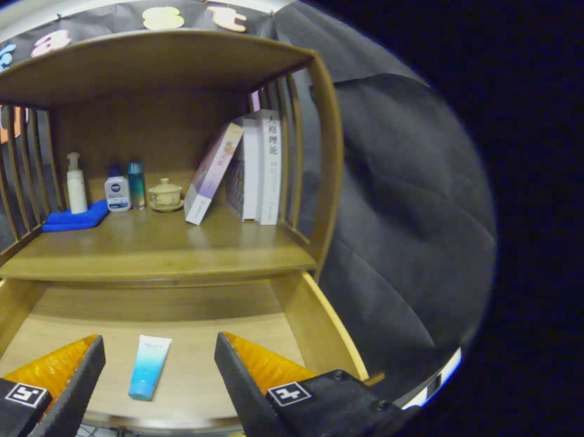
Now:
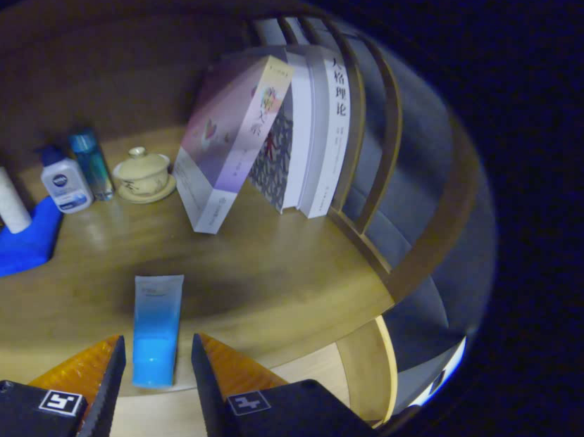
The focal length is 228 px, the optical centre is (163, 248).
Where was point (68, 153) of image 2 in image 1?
[124, 173]
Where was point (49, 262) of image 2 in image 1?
[92, 229]
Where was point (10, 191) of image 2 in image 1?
[82, 186]
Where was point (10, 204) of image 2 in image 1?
[80, 193]
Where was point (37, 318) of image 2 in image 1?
[77, 246]
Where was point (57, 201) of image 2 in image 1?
[109, 201]
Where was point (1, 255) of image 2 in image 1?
[61, 218]
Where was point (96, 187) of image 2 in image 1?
[135, 199]
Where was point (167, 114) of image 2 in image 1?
[187, 161]
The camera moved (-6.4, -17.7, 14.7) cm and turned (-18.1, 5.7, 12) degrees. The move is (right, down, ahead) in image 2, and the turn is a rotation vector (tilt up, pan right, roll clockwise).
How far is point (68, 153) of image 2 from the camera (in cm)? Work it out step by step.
Same point in image 1: (124, 173)
Lens distortion: too large to triangulate
Depth by eye ≈ 29.9 cm
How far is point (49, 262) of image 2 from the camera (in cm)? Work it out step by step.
Same point in image 1: (92, 229)
Lens distortion: too large to triangulate
Depth by eye ≈ 27.6 cm
